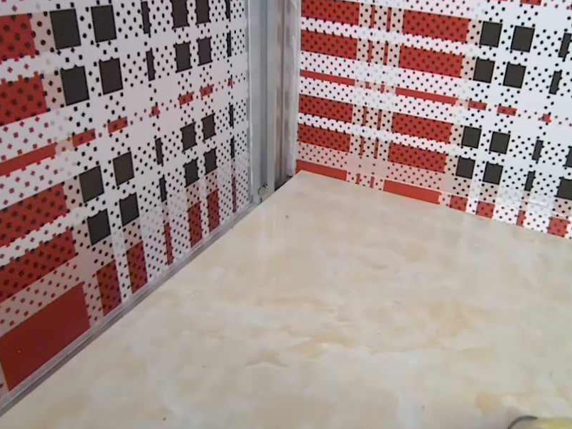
The depth of pixel <538, 317> is 350 millimetres.
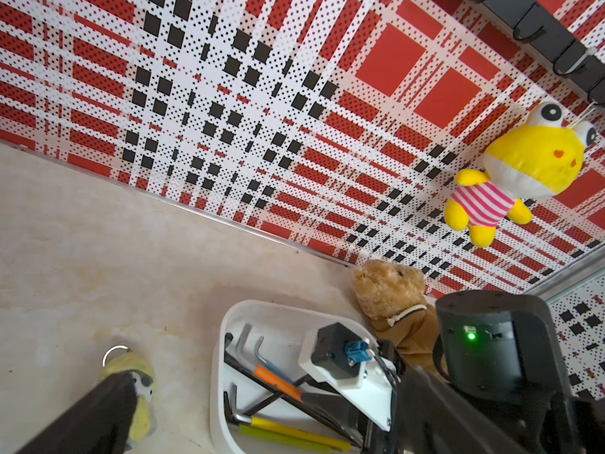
The depth of pixel <70, 60> is 363 millimetres.
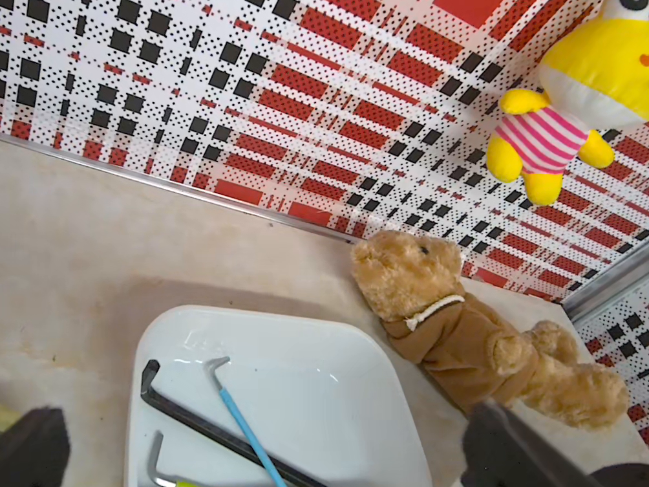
The depth of pixel <645, 425> is 816 millimetres.
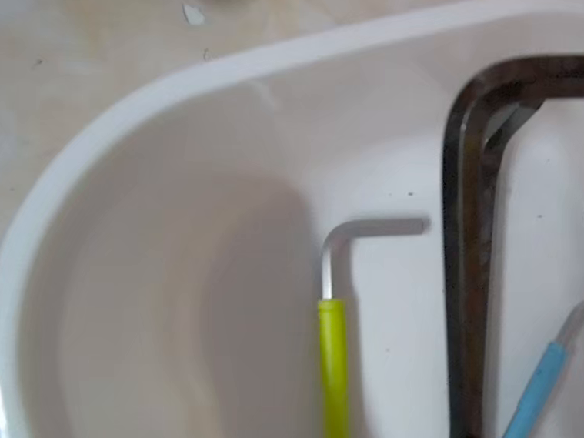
The depth of pixel <571, 360> is 161 millimetres.
